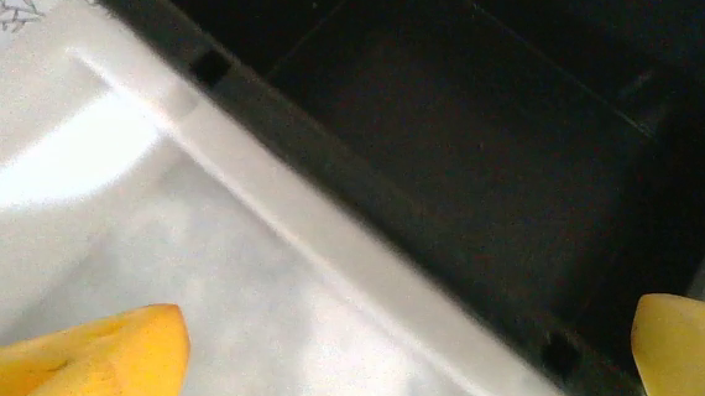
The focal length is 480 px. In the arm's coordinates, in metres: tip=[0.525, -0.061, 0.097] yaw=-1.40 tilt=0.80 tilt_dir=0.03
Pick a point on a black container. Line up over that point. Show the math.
Black container: pixel (470, 135)
Spot straight below the gripper: (409, 324)
Error right in the image ≈ 0.035 m
Error up in the image ≈ 0.066 m
Image right, in the arm's axes = (cos(yaw), sin(yaw)) = (cos(-1.40), sin(-1.40)) = (0.170, -0.985)
Image up, in the arm's axes = (-sin(yaw), cos(yaw)) = (0.985, 0.170)
Move = error right × image right + error up × image up = 0.035 × (0.170, -0.985) + 0.066 × (0.985, 0.170) = (0.071, -0.023) m
Target = tip + move = (0.525, -0.061) + (0.071, -0.023) = (0.596, -0.084) m
Length of the move = √(0.071² + (-0.023)²) = 0.075 m
Already lined up (within 0.02 m)? 0.075 ≥ 0.02, so no
